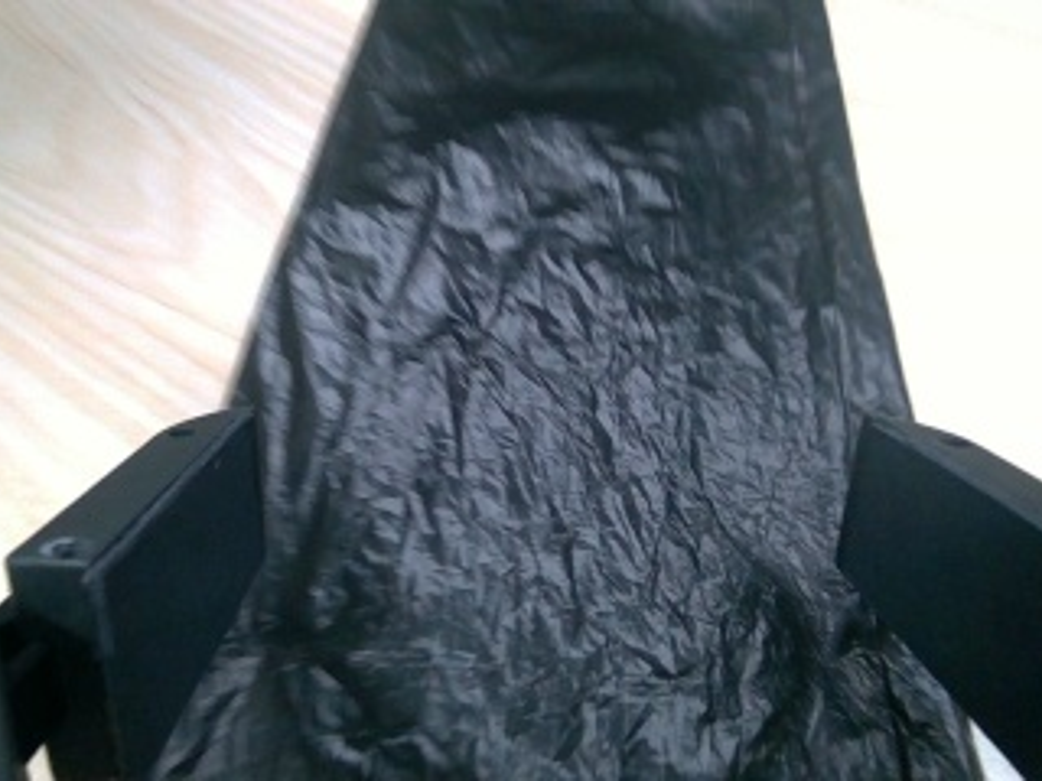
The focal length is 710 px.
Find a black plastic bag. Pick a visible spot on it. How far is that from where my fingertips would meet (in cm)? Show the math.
Where the fingertips would meet: pixel (537, 431), depth: about 11.2 cm
Black plastic bag: pixel (571, 366), depth: about 13.1 cm
Forward = object depth - fingertip depth = 13.1 - 11.2 = 1.9 cm
Right of the fingertips: about 0.8 cm
Down from the fingertips: about -1.1 cm
Total distance = sqrt(forward^2 + right^2 + down^2) = sqrt(1.9^2 + 0.8^2 + (-1.1)^2) = 2.3 cm
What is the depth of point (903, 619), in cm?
7.9
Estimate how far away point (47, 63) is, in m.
0.18
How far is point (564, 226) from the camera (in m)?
0.15
